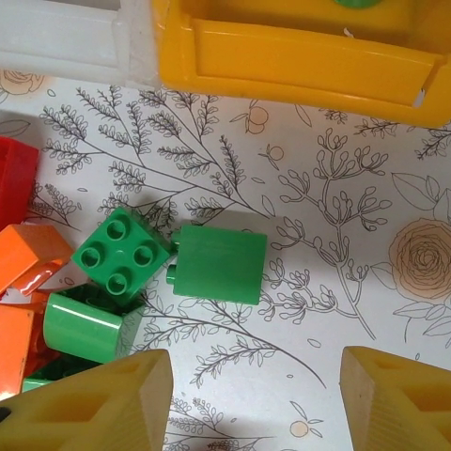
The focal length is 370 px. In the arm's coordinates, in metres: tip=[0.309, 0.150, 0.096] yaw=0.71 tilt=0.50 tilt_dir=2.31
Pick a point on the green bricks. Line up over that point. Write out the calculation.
Green bricks: at (121, 255)
Going straight down, the gripper lands at: (258, 310)
Error right in the image: about -0.057 m
Error up in the image: about 0.028 m
Image right, in the arm's axes = (cos(yaw), sin(yaw)) = (cos(0.71), sin(0.71)) = (0.758, 0.652)
Image up, in the arm's axes = (-sin(yaw), cos(yaw)) = (-0.652, 0.758)
Move = error right * image right + error up * image up = -0.057 * (0.758, 0.652) + 0.028 * (-0.652, 0.758) = (-0.061, -0.016) m
Goal = tip + move = (0.309, 0.150) + (-0.061, -0.016) = (0.248, 0.134) m
Length of the move = sqrt((-0.061)^2 + (-0.016)^2) = 0.063 m
Lined up already (within 0.02 m)? 0.063 >= 0.02, so no
